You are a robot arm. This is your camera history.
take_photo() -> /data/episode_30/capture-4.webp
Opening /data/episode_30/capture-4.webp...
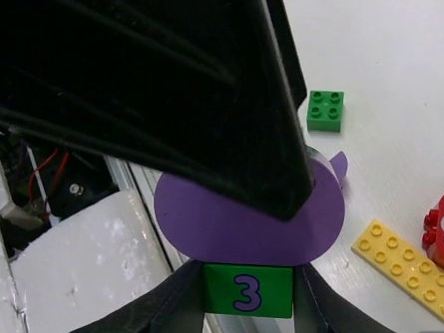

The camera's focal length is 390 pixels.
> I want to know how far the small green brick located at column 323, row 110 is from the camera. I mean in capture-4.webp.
358 millimeters.
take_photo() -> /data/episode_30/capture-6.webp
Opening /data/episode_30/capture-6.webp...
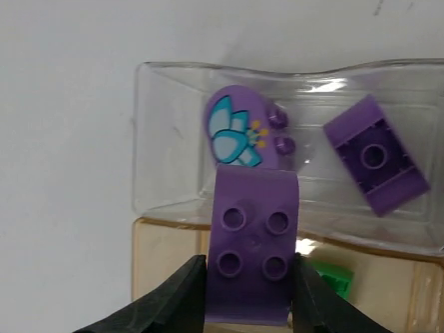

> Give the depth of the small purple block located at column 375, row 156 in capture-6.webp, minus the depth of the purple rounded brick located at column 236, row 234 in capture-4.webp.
78 millimeters.
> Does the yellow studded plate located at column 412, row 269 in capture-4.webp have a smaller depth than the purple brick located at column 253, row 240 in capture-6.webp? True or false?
False.
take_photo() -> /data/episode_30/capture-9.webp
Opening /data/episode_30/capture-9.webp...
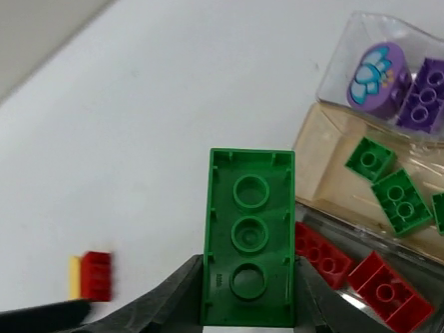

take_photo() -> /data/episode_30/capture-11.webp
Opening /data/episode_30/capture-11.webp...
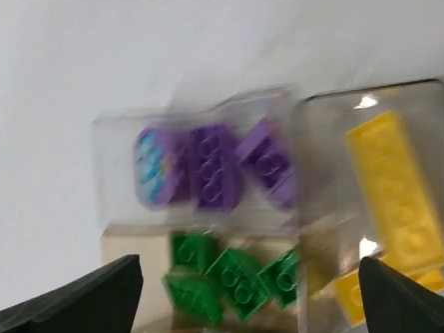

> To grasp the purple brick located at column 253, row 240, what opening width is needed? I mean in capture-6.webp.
30 millimeters.
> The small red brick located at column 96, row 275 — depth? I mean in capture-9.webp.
481 millimeters.
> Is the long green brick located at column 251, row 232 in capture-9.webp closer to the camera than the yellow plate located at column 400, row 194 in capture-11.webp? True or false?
True.
